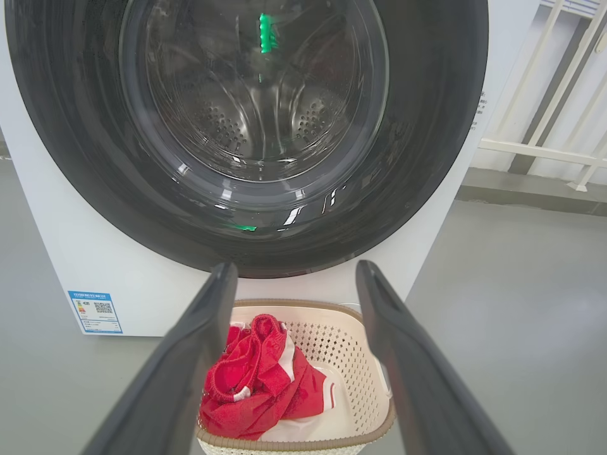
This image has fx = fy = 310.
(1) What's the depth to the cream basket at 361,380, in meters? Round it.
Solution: 0.50 m.
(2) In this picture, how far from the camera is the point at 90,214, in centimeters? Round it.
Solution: 40 cm.
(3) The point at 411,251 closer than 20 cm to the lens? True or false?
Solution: False.
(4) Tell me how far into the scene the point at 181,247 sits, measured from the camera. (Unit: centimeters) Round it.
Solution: 41 cm.
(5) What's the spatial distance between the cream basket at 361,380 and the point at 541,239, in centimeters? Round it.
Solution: 101 cm.
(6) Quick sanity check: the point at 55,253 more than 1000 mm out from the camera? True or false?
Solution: False.
